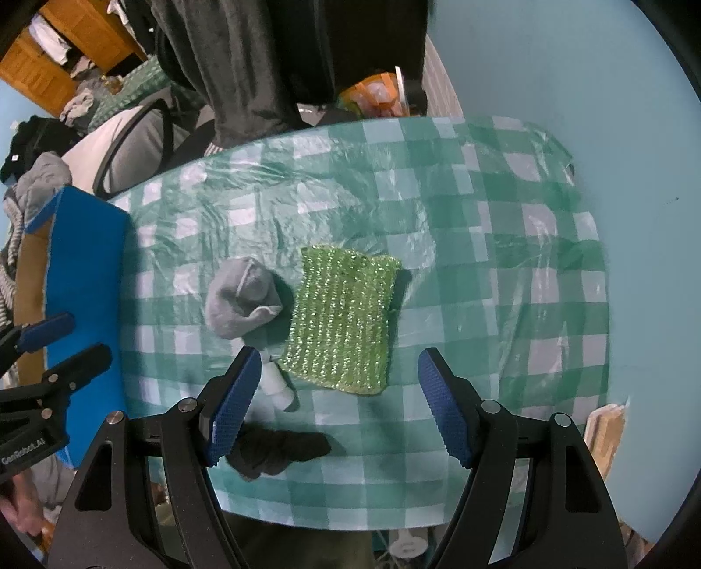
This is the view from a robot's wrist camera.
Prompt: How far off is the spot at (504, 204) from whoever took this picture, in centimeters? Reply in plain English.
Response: That's 19.6 cm.

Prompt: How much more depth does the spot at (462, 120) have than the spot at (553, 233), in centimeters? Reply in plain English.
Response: Close to 2.9 cm.

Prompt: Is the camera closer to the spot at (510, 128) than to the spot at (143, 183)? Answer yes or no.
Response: yes

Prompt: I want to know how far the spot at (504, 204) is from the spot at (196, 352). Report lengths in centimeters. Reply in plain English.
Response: Roughly 30.7 cm.

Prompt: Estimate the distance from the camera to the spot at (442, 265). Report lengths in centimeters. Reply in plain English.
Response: 19.9 cm, roughly.

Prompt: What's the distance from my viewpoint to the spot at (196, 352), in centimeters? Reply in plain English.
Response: About 22.2 cm from the camera.

